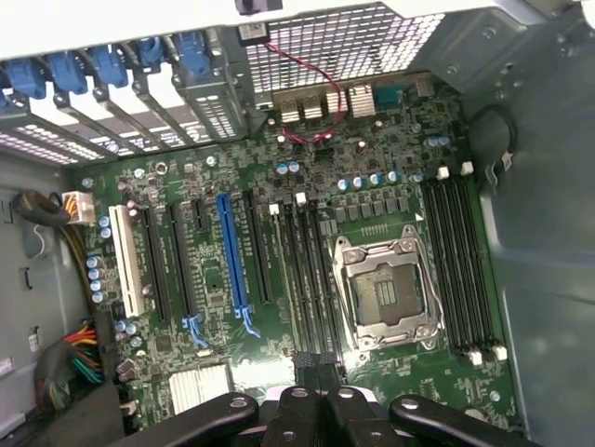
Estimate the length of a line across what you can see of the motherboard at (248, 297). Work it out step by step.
Real span ≈ 31.0 cm
Edge pixels: (114, 323), (487, 252)
Span in pixels = √((487 − 114)² + (323 − 252)²) = 380 px
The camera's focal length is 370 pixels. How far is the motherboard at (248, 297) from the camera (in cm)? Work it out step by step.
Depth = focal length × real span ÷ span in pixels = 370 × 31.0 ÷ 380 = 30.2 cm
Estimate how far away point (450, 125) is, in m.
0.308
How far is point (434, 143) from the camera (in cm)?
30.0
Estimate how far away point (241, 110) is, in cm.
26.1
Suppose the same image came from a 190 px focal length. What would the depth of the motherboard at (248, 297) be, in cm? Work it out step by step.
Depth = focal length × real span ÷ span in pixels = 190 × 31.0 ÷ 380 = 15.5 cm
